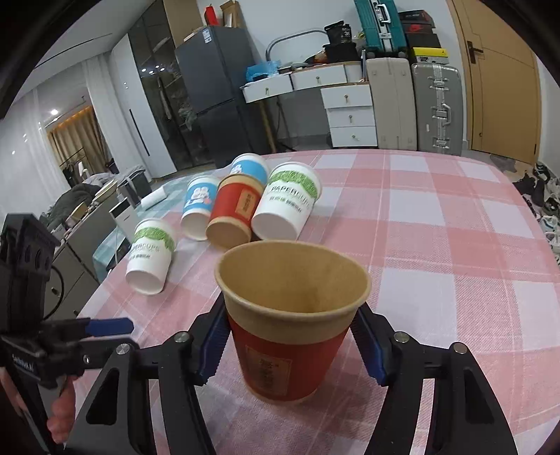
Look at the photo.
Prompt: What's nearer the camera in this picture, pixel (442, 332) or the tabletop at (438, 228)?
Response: pixel (442, 332)

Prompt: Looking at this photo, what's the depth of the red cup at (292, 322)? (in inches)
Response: 2.7 in

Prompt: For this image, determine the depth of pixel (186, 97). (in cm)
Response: 168.8 cm

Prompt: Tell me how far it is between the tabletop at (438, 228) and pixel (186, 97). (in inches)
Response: 97.1 in

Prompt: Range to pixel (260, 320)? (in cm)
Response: 7.2 cm

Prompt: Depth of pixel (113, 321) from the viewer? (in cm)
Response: 16.2 cm

